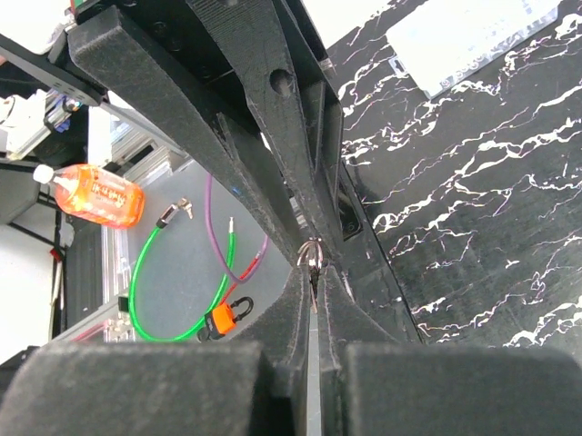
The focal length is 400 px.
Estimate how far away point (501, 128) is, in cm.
51.4
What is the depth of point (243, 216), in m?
0.696
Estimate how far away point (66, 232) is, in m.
2.540
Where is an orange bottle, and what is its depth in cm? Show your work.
Location: (96, 195)
Opposite edges: (80, 216), (96, 166)
Size in the image = √((96 - 80)² + (216 - 166)²) = 52 px
Real size ≈ 10.3 cm
Distance from the camera = focal length · real size / size in the image = 400 · 10.3 / 52 = 79.2 cm
